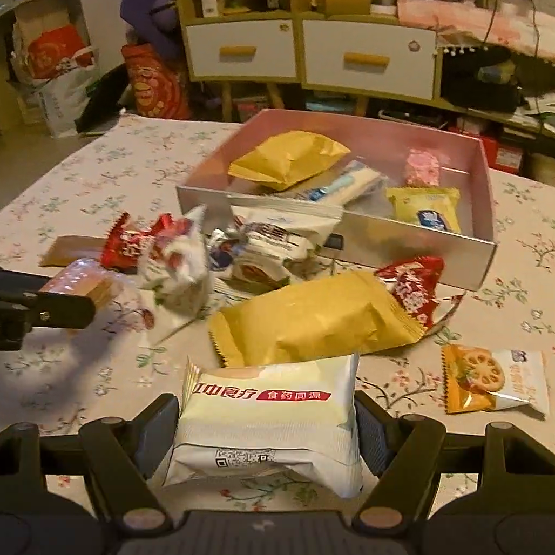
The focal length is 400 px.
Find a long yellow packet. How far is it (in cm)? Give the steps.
Pixel: (344, 314)
Opposite edges: (214, 341), (399, 304)
Apparent size = √((399 − 214)² + (341 − 304)²) = 189 px
Physical size ≈ 10.9 cm
Depth = focal length × physical size ÷ apparent size = 400 × 10.9 ÷ 189 = 23.1 cm
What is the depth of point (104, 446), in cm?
8.1
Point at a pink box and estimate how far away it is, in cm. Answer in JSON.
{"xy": [373, 238], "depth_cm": 27.4}
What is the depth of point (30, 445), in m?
0.07
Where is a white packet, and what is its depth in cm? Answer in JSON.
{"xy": [173, 263], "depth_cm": 24.2}
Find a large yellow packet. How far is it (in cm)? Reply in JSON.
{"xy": [290, 158], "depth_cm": 34.8}
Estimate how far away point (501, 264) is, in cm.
28.8
